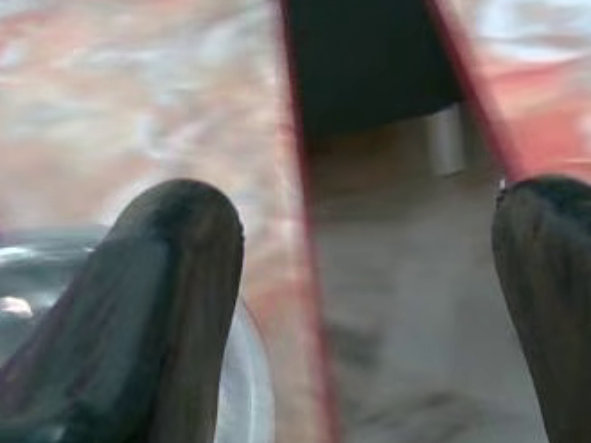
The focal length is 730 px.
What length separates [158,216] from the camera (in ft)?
0.267

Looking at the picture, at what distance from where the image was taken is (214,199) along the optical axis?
0.093 metres

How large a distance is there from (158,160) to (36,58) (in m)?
0.164

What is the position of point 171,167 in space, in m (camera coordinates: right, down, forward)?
(-0.048, -0.021, 0.297)

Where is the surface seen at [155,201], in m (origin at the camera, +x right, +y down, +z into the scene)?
(-0.016, -0.002, 0.087)

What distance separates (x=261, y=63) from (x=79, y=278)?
0.944ft

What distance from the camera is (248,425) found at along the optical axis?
17.1 centimetres

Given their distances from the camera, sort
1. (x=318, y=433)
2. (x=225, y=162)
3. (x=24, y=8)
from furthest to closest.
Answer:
(x=24, y=8) > (x=225, y=162) > (x=318, y=433)

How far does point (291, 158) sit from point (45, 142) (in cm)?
12.7

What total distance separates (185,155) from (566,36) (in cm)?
15.8

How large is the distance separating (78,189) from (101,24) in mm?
171

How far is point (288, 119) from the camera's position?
30.5cm

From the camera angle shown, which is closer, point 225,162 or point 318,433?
point 318,433

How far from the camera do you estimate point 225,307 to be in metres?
0.088

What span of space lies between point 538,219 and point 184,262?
41mm

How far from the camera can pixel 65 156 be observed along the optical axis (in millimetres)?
328

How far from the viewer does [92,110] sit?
357 millimetres

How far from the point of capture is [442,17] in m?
0.320

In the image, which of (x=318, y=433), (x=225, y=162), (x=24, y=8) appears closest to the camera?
(x=318, y=433)

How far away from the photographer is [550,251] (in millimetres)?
77

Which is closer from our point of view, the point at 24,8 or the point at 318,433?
the point at 318,433

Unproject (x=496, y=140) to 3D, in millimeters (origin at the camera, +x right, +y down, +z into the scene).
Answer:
(70, -28, 249)
